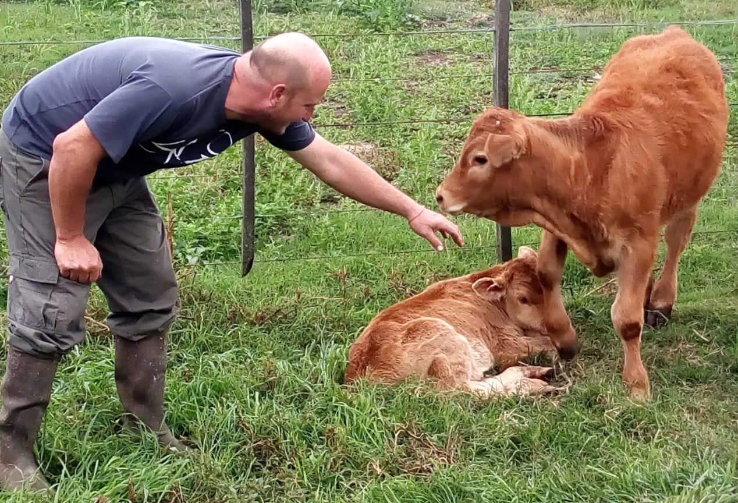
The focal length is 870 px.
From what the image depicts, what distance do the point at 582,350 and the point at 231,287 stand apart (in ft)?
8.38

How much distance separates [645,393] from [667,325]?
1.16 metres

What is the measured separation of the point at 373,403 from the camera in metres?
4.85

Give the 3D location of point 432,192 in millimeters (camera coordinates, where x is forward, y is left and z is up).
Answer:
(7938, -577, 540)

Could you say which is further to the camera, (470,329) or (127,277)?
(470,329)

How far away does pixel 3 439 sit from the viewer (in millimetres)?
4031

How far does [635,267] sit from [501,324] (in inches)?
44.5

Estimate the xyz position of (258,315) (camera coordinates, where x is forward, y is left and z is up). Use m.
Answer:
(5.99, 0.76, -0.44)

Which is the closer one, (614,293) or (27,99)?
(27,99)

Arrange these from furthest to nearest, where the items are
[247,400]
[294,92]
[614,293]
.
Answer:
[614,293] > [247,400] > [294,92]

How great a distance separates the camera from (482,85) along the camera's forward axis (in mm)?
9867

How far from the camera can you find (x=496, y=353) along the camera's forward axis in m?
5.81

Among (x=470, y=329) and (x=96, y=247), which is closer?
(x=96, y=247)

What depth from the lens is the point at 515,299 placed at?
6.00m

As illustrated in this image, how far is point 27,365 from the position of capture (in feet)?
12.9

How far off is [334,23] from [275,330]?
651 cm

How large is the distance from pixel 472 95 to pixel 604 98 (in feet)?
13.8

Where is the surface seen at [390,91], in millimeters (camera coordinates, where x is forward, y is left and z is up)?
(9523, -233, 1759)

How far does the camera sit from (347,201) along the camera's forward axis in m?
8.11

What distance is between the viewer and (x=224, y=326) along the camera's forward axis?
589cm

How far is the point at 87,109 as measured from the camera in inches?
151

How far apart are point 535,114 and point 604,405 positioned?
431 cm

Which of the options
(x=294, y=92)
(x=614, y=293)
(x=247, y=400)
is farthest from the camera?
(x=614, y=293)
